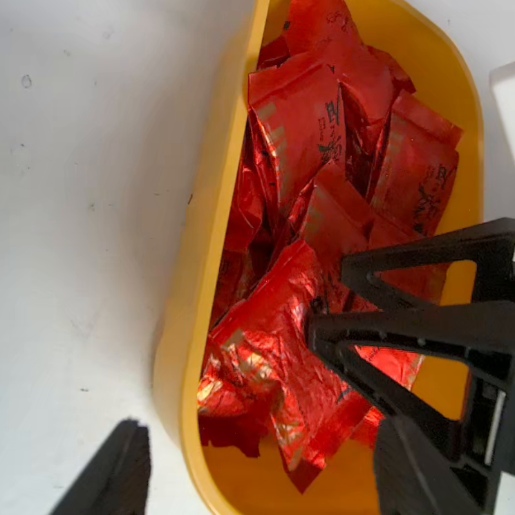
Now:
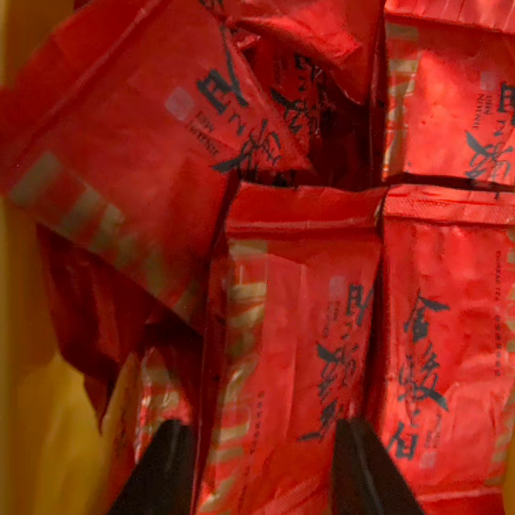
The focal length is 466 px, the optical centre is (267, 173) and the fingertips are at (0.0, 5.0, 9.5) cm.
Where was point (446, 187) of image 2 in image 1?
[404, 215]
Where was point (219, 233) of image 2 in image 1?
[310, 181]
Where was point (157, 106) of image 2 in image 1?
[311, 105]
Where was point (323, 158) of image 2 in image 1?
[350, 175]
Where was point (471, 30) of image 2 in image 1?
[428, 134]
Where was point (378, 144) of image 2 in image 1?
[375, 176]
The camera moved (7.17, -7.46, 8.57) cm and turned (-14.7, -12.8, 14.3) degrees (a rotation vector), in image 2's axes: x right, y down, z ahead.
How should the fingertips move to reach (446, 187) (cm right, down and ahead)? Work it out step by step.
Same point in image 1: (404, 215)
Lens distortion: small
Without the rotation = (404, 215) rotated by (14.7, 12.8, -14.3) degrees = (522, 39)
Parallax in y = 39 − 187 = -148 px
Pixels from centre = 39 − 173 = -134 px
Depth = (focal length × move down − pixels from centre × move ahead) ÷ parallax = (466 × (-7.46) − (-134) × 8.57) ÷ (-148) = (-3476.36 − (-1148.38)) ÷ (-148) = -2327.98 ÷ (-148) = 15.7 cm
Right of the camera = (x − centre x) × depth ÷ focal length = (446 − 267) × 15.7 ÷ 466 = 6.0 cm
Down from the camera = (y − centre y) × depth ÷ focal length = (187 − 173) × 15.7 ÷ 466 = 0.5 cm
From the fingertips = (right, down, depth) − fingertips = (6.0, 0.5, 15.7) − (0.0, 5.0, 9.5) = (6.0, -4.5, 6.2) cm
Between the fingers? no
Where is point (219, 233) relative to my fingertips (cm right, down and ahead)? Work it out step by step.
Same point in image 1: (310, 181)
Lens distortion: small
Without the rotation = (310, 181) rotated by (14.7, 12.8, -14.3) degrees = (407, 32)
Parallax in y = 32 − 233 = -201 px
Pixels from centre = 32 − 173 = -141 px
Depth = (focal length × move down − pixels from centre × move ahead) ÷ parallax = (466 × (-7.46) − (-141) × 8.57) ÷ (-201) = (-3476.36 − (-1208.37)) ÷ (-201) = -2267.99 ÷ (-201) = 11.3 cm
Right of the camera = (x − centre x) × depth ÷ focal length = (219 − 267) × 11.3 ÷ 466 = -1.2 cm
Down from the camera = (y − centre y) × depth ÷ focal length = (233 − 173) × 11.3 ÷ 466 = 1.5 cm
From the fingertips = (right, down, depth) − fingertips = (-1.2, 1.5, 11.3) − (0.0, 5.0, 9.5) = (-1.2, -3.5, 1.8) cm
Between the fingers? no
